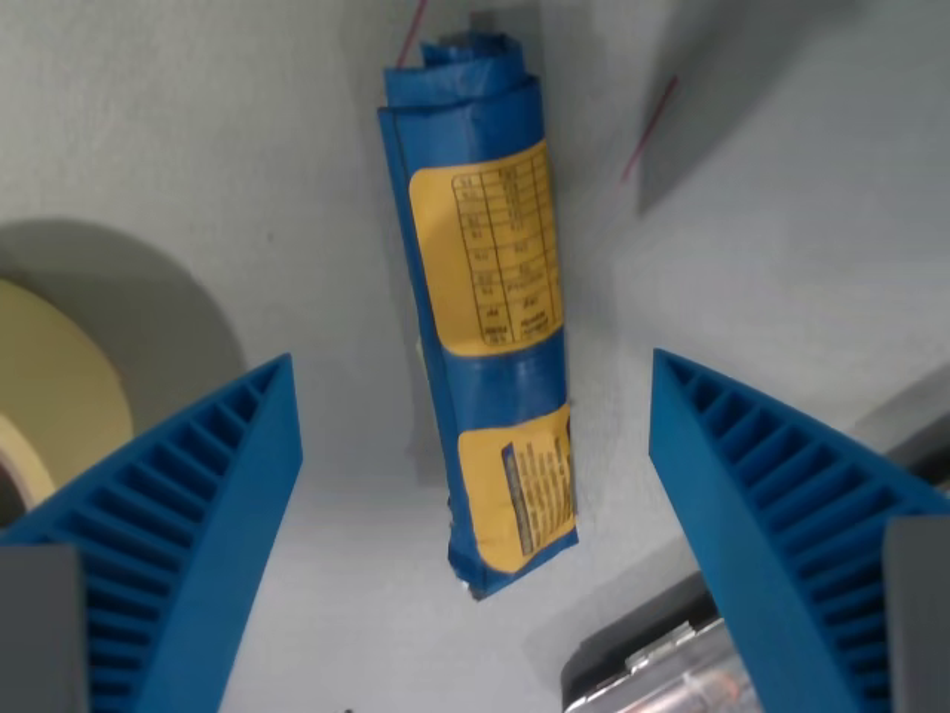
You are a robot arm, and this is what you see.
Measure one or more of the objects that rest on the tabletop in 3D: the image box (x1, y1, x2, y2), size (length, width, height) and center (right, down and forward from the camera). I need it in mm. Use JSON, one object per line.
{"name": "blue wrapped package", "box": [379, 34, 577, 597], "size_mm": [148, 38, 30], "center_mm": [5, -6, 243]}

